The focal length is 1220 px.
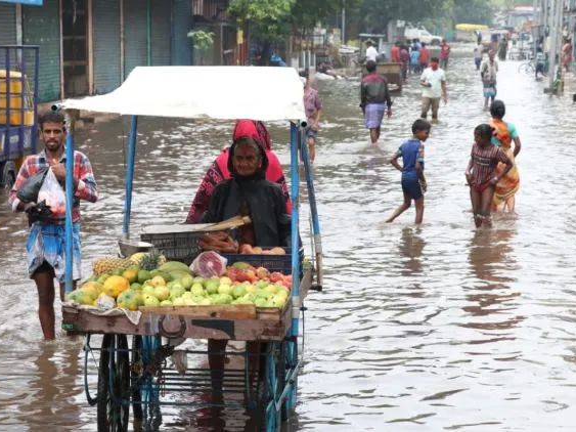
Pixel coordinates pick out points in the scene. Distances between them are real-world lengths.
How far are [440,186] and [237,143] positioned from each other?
1057 cm

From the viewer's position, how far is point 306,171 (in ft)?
20.6

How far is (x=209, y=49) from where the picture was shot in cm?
4289

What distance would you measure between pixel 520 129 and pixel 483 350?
61.7 ft

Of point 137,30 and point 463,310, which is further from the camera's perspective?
point 137,30

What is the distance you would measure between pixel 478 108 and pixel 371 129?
12028 millimetres

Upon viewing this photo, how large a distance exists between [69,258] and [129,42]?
96.8 ft

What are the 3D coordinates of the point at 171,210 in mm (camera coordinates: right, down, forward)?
(-1341, -65, 14008)

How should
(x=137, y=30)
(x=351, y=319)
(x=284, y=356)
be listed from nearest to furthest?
1. (x=284, y=356)
2. (x=351, y=319)
3. (x=137, y=30)

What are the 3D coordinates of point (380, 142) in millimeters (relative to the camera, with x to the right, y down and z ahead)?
(1718, -1365, 22803)

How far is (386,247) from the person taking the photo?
12.0 m

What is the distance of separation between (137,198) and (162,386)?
8.50 metres

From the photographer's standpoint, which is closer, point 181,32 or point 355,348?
point 355,348

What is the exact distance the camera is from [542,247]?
471 inches

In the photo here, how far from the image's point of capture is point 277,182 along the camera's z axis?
6.83m

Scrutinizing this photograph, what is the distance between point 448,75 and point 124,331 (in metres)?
51.5

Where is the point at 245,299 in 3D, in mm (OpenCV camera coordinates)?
(-184, 357, 5224)

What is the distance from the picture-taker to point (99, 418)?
5566 mm

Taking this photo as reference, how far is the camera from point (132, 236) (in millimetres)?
12464

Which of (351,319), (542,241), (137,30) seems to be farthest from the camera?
(137,30)

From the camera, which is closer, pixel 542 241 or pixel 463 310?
pixel 463 310

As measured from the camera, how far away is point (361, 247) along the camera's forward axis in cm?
1198

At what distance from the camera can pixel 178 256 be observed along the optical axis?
20.5 feet
